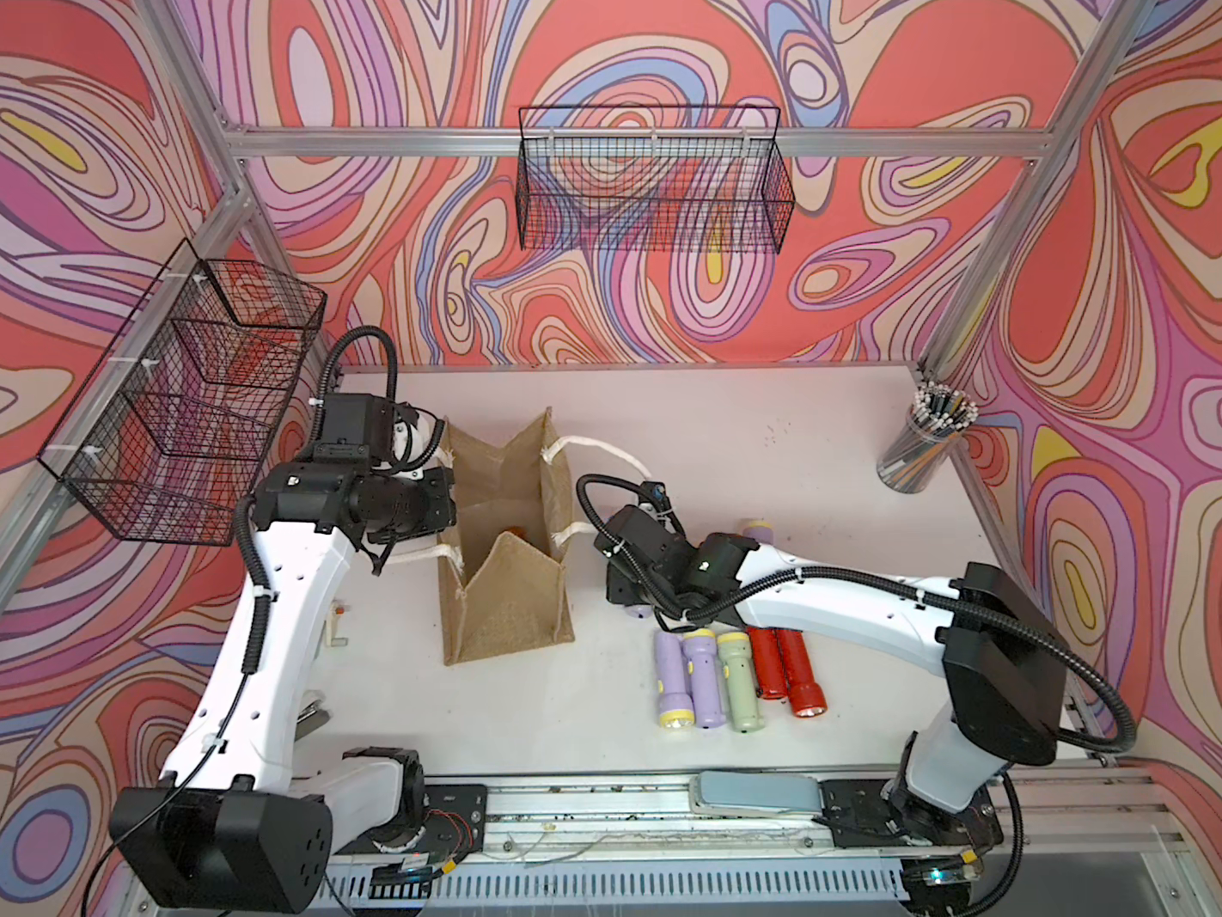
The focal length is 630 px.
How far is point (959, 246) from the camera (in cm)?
107.0
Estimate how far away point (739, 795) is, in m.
0.738
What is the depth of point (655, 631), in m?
0.885
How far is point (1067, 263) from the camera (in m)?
0.872
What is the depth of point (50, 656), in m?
0.638
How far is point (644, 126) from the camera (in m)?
0.922
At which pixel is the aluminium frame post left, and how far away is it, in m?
(249, 186), 0.946 m
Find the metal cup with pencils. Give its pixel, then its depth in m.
(937, 416), 0.920 m
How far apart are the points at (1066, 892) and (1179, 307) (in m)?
0.678
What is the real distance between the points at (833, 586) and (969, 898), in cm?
48.6
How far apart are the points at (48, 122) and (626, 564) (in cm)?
73.7
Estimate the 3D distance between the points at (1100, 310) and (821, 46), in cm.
51.1
